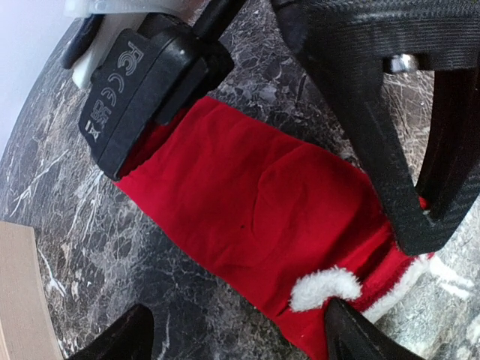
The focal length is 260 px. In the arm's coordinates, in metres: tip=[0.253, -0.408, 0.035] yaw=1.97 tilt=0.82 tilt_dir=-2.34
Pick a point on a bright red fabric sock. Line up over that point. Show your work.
Bright red fabric sock: at (274, 214)
Going straight down, the gripper lands at: (255, 307)
Error right in the picture ≈ 0.011 m
Error up in the picture ≈ 0.042 m
Picture right, in the arm's axes = (cos(yaw), sin(yaw)) = (cos(1.97), sin(1.97)) = (-0.389, 0.921)
Picture up, in the arm's axes = (-sin(yaw), cos(yaw)) = (-0.921, -0.389)
Move = error right × picture right + error up × picture up = 0.011 × (-0.389, 0.921) + 0.042 × (-0.921, -0.389) = (-0.043, -0.006) m
Target = tip + move = (0.253, -0.408) + (-0.043, -0.006) = (0.210, -0.414) m
Length of the move = √((-0.043)² + (-0.006)²) = 0.043 m
Lined up to begin with (within 0.02 m)? 0.043 ≥ 0.02, so no
